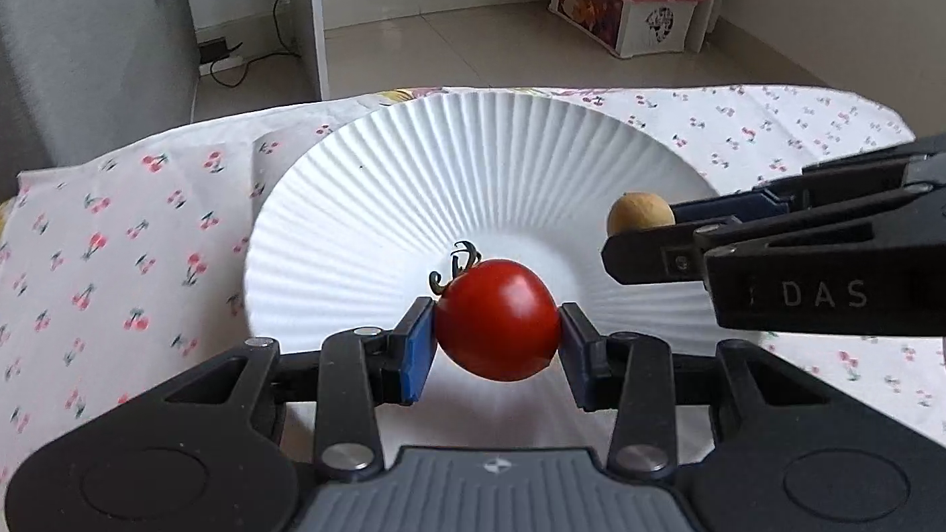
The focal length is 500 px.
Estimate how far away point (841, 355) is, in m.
0.213
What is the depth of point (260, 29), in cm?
100.4
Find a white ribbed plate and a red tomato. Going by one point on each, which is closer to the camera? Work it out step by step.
White ribbed plate: pixel (520, 175), depth ≈ 25.9 cm
Red tomato: pixel (494, 317), depth ≈ 13.1 cm
Comparison: 13.1 < 25.9
Answer: red tomato
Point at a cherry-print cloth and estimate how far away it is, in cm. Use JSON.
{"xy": [110, 272], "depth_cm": 20.7}
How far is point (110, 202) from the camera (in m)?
0.235
